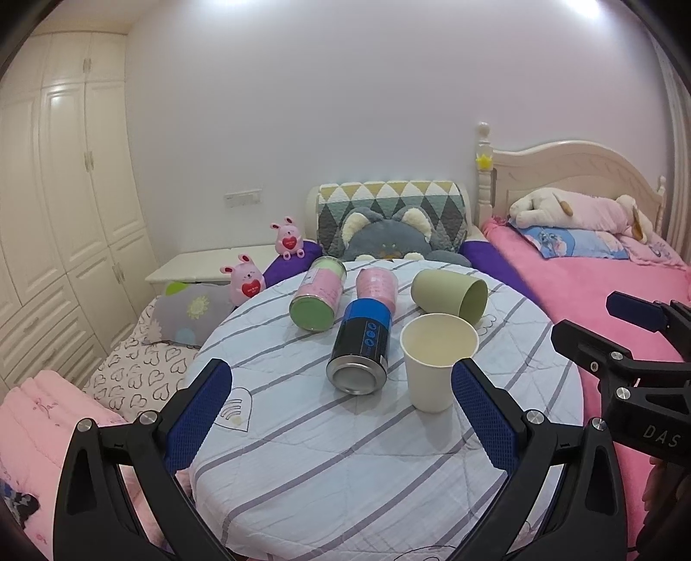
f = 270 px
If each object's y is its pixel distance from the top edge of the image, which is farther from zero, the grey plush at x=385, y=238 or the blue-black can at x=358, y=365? the blue-black can
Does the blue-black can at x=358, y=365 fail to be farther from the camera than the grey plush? yes
